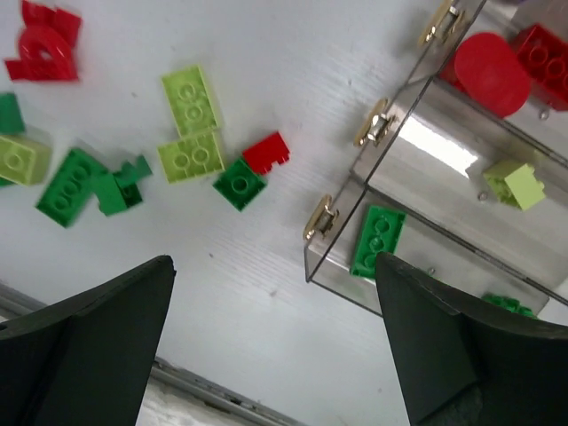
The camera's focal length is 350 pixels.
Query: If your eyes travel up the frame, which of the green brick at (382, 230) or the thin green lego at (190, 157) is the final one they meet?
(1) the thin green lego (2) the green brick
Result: 1
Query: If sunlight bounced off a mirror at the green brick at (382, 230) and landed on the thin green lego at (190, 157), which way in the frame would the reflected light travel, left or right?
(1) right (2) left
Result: 2
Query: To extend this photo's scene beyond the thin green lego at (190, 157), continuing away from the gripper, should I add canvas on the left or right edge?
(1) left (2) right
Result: 1
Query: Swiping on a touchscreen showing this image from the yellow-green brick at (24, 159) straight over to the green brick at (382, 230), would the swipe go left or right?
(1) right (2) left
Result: 1
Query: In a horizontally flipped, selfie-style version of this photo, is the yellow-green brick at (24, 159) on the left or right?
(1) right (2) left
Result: 1
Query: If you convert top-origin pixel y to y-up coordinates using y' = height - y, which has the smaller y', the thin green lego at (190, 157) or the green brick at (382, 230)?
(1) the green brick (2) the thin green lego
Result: 1
